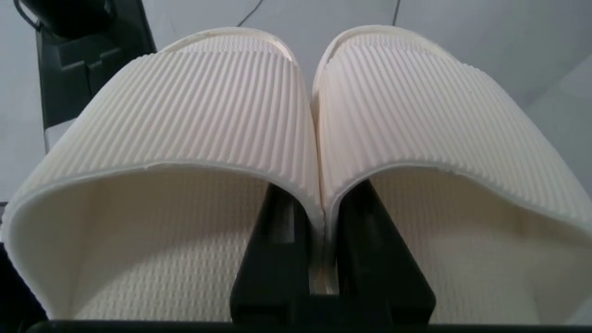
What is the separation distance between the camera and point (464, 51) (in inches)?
16.17

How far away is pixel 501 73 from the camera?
36.7cm
